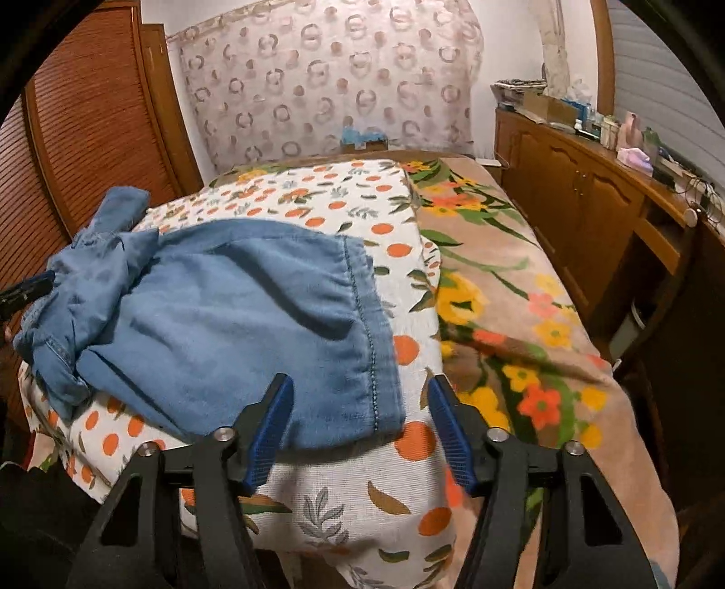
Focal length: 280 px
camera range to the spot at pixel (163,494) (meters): 0.055
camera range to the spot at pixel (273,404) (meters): 0.094
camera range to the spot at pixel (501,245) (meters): 0.711
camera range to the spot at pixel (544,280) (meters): 0.599
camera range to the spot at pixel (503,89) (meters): 1.316
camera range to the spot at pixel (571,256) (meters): 1.037
